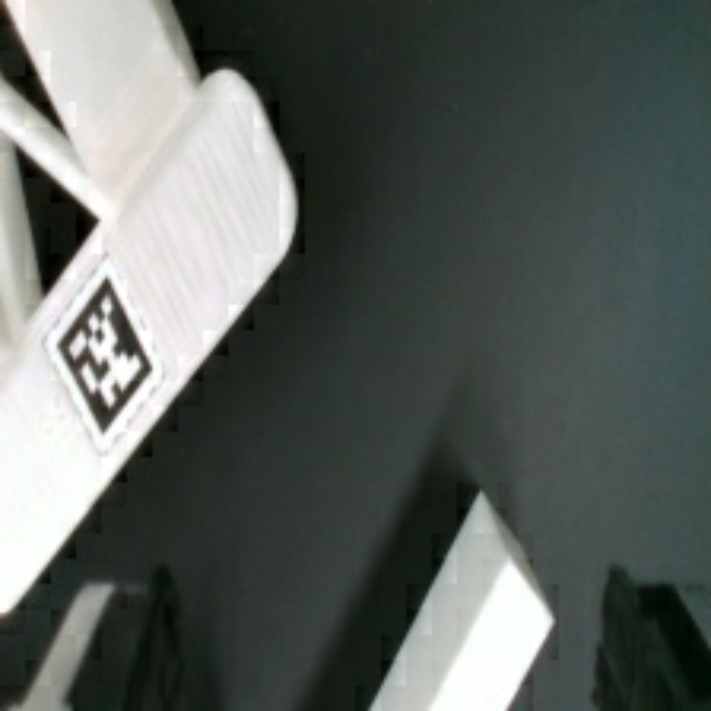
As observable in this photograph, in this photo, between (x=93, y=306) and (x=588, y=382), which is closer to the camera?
(x=93, y=306)

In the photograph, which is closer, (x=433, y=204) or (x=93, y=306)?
(x=93, y=306)

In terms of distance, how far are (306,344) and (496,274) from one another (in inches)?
2.67

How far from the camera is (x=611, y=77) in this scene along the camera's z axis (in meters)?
0.169

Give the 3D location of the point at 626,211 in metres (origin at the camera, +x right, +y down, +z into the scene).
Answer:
(0.093, -0.027, 0.175)

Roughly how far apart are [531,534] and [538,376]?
0.035m

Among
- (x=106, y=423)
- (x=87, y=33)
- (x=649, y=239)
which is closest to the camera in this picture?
(x=87, y=33)

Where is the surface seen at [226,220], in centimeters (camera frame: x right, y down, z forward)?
(-3.9, -2.1, 14.8)

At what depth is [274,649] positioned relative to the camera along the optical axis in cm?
18.8

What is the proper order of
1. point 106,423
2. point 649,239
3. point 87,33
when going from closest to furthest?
point 87,33 → point 106,423 → point 649,239

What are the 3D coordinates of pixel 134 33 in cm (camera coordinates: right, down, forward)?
(-6.0, -4.7, 13.4)

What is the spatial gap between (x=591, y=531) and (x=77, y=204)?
0.192 m

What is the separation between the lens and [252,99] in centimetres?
14.5

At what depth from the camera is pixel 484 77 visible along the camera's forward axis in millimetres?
166

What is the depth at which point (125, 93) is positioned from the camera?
137 mm

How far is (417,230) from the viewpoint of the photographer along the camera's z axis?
17.1 cm

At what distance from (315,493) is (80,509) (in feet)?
0.246

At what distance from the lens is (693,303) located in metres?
0.181

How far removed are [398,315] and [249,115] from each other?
6.3cm

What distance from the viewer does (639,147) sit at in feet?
0.566

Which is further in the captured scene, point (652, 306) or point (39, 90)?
point (652, 306)

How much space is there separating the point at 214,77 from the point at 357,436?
0.082 metres

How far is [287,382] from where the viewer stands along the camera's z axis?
17.5 cm
